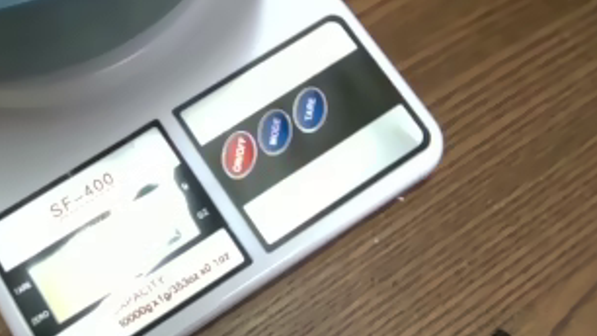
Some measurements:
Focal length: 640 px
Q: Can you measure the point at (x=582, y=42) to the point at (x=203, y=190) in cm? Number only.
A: 15.7
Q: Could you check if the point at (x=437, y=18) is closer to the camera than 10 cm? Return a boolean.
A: False
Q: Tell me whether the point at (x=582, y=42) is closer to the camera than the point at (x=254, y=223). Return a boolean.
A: False
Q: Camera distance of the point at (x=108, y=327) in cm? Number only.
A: 18.4
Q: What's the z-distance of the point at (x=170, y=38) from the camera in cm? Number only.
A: 21.3
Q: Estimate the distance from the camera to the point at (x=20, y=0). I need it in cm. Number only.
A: 12.3
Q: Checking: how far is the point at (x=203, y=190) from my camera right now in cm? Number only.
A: 20.1
